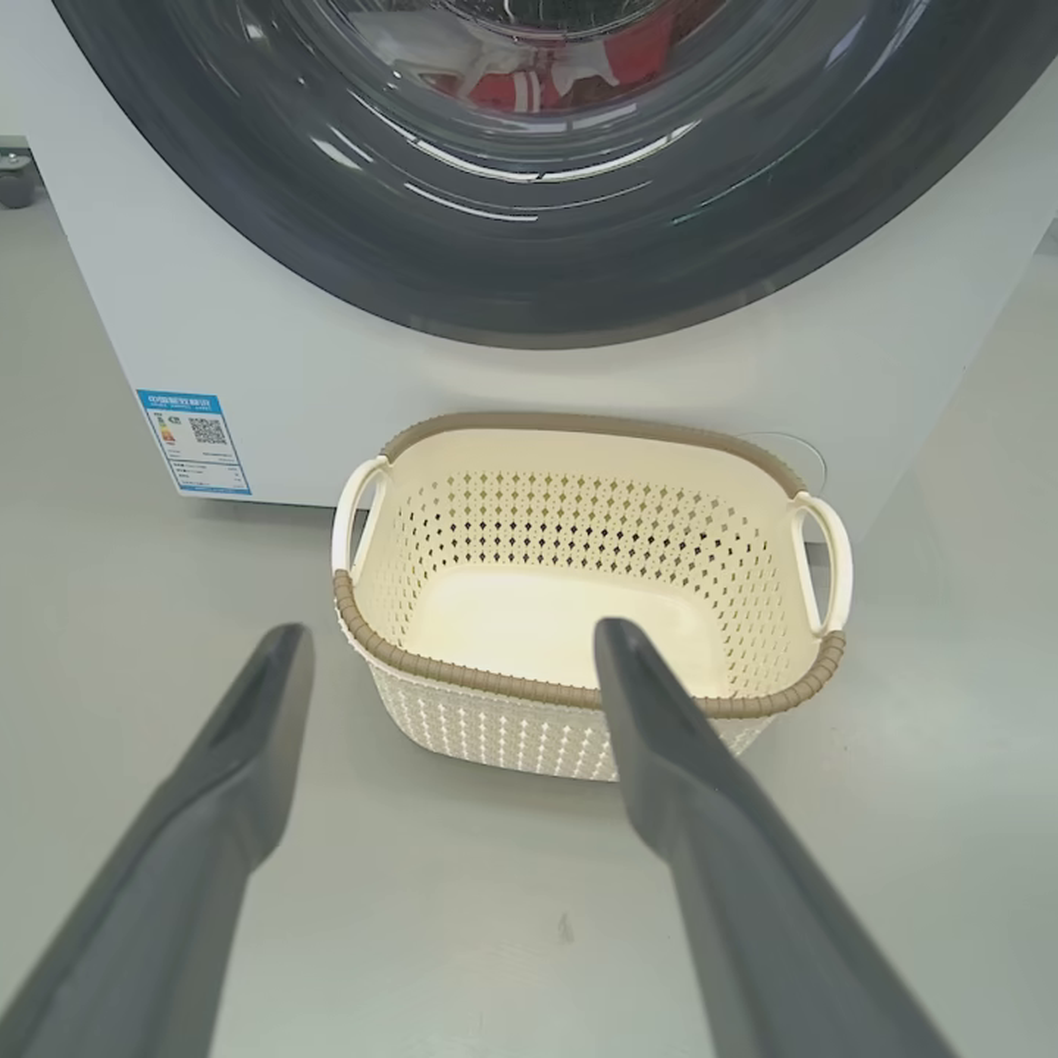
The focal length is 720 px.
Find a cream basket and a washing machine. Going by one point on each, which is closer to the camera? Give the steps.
Cream basket: at (557, 523), depth: about 56.0 cm
Washing machine: at (675, 210), depth: about 35.5 cm
Comparison: 35.5 < 56.0
Closer to the camera: washing machine
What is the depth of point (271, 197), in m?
0.370
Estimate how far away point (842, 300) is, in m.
0.412
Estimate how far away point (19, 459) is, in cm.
69.4
